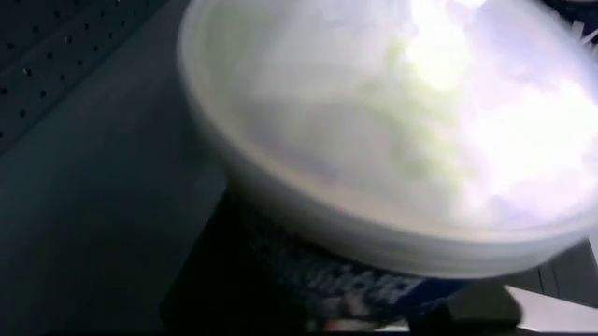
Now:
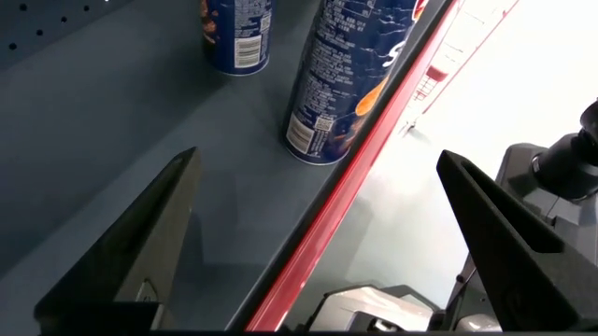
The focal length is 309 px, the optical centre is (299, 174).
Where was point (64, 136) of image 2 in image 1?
out of view
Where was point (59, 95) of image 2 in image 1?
out of view
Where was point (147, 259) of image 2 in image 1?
on the gripper
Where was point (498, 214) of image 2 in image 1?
on the gripper
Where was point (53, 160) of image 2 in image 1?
out of view
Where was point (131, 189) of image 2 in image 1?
out of view
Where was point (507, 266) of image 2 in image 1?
on the gripper
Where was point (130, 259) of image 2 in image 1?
on the gripper
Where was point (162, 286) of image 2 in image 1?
on the gripper
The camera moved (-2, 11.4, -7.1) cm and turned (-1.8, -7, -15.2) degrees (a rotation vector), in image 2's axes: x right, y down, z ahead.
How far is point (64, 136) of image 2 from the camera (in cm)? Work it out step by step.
Match in image 1: out of view, so can't triangulate
Depth by eye ≈ 25.0 cm
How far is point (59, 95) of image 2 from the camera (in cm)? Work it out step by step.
Match in image 1: out of view, so can't triangulate
Depth by eye ≈ 27.0 cm
